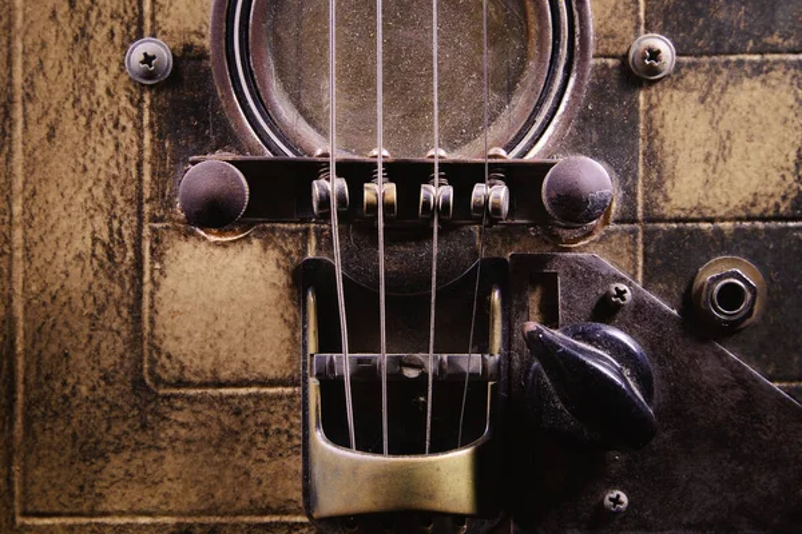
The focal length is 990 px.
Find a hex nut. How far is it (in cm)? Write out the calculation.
Position in the image: (729, 294)
Opposite edges: (693, 295), (766, 290)
Size in the image = sqrt((766 - 693)^2 + (295 - 290)^2) = 73 px
Actual size: about 1.8 cm
Distance from the camera = focal length * actual size / size in the image = 990 * 1.8 / 73 = 24.4 cm
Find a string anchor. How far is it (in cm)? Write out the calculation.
Position in the image: (492, 191)
Opposite edges: (488, 215), (499, 148)
Size in the image = sqrt((499 - 488)^2 + (215 - 148)^2) = 68 px
Actual size: about 1.5 cm
Distance from the camera = focal length * actual size / size in the image = 990 * 1.5 / 68 = 21.8 cm
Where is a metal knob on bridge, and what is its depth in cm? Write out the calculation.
Position in the image: (576, 191)
Opposite edges: (547, 211), (607, 172)
Size in the image = sqrt((607 - 547)^2 + (211 - 172)^2) = 72 px
Actual size: about 1.6 cm
Distance from the camera = focal length * actual size / size in the image = 990 * 1.6 / 72 = 22.0 cm
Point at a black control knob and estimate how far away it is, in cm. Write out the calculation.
Position in the image: (592, 383)
Opposite edges: (524, 325), (652, 437)
Size in the image = sqrt((652 - 524)^2 + (437 - 325)^2) = 170 px
Actual size: about 3.7 cm
Distance from the camera = focal length * actual size / size in the image = 990 * 3.7 / 170 = 21.5 cm
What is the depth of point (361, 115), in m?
0.254
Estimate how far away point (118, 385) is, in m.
0.252
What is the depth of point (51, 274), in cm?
25.1
